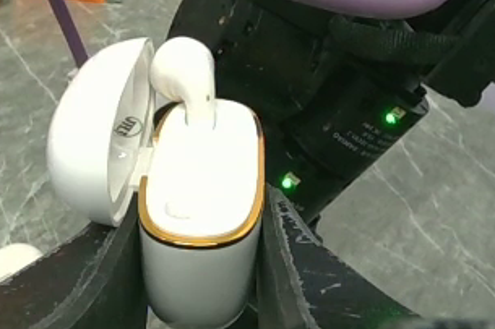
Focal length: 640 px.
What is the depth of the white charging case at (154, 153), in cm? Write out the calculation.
Actual size ~ 5.0 cm
Endpoints: (83, 65), (252, 273)
Size in pixels = sqrt((252 - 83)**2 + (273 - 65)**2) = 268 px
Distance from the camera = focal length * actual size / size in pixels = 640 * 5.0 / 268 = 11.9 cm
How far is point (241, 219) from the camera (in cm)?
10.9
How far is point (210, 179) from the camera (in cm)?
11.8
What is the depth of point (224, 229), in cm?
10.7
